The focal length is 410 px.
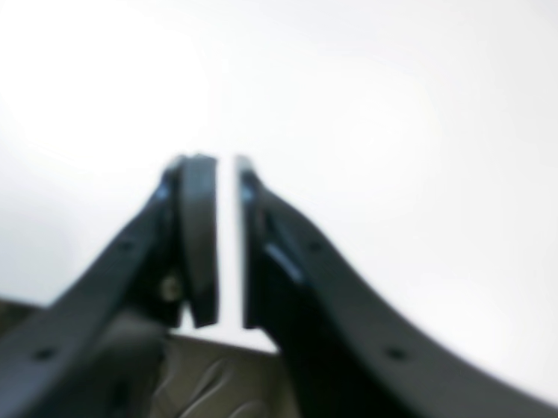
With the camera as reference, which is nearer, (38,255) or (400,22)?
(38,255)

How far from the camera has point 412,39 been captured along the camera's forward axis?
23.7 centimetres

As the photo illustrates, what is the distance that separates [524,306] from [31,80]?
261 millimetres

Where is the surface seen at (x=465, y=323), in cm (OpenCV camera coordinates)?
(8.3, 5.2, 19.7)

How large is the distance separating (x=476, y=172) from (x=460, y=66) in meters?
0.061

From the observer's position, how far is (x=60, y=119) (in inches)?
7.48

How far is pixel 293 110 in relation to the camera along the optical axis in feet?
0.695

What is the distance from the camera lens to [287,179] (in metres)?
0.201

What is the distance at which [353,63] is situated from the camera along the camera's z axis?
226mm

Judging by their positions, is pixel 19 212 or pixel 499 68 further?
pixel 499 68

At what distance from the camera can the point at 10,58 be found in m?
0.194

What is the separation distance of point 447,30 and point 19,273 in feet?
0.836

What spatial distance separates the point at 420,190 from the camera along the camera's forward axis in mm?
211

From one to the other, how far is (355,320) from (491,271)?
0.543ft

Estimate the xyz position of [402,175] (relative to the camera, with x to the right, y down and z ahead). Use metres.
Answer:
(0.059, -0.017, 0.212)

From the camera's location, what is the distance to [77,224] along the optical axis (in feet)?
0.584

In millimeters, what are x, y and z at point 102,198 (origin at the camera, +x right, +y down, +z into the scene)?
(-83, -5, 183)

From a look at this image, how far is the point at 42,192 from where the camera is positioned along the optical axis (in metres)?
0.179

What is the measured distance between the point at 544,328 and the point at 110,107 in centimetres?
22.9

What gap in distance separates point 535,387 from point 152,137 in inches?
8.20
